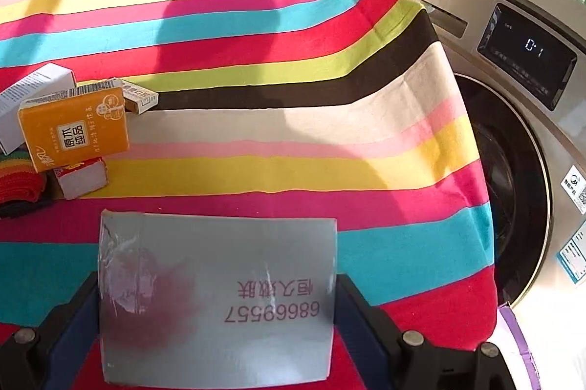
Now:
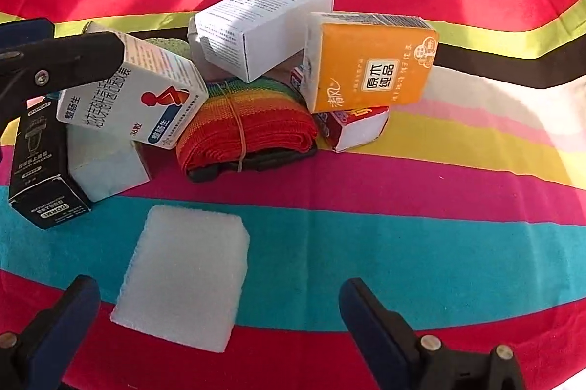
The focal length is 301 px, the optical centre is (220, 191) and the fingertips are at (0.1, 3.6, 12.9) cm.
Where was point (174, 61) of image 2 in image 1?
out of view
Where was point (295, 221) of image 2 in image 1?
[26, 252]
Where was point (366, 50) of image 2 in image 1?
[53, 120]
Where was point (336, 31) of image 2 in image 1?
[27, 113]
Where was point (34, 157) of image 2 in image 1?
out of view
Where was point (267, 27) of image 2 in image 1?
[9, 114]
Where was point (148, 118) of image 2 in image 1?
out of view
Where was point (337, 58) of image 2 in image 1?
[34, 131]
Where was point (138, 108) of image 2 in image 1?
out of view
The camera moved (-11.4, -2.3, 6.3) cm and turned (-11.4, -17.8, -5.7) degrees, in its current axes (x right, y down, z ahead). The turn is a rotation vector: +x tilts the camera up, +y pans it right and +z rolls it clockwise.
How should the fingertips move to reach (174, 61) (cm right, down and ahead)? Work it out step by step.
Match in image 1: out of view, so can't triangulate
Depth ≈ 14.8 cm
Right of the camera ≈ -2.4 cm
Down from the camera ≈ -6.9 cm
Offset = (right, down, depth) - fingertips = (-2.4, -6.9, 14.8) - (0.1, 3.6, 12.9) = (-2.5, -10.5, 1.9) cm
Between the fingers? no
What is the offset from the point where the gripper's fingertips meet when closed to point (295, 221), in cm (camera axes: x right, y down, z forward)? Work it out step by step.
Match in image 1: (26, 252)
Lens distortion: too large to triangulate
Depth ≈ 15.1 cm
Right of the camera ≈ 3.9 cm
Down from the camera ≈ 1.6 cm
Offset = (right, down, depth) - fingertips = (3.9, 1.6, 15.1) - (0.1, 3.6, 12.9) = (3.8, -2.0, 2.2) cm
Between the fingers? no
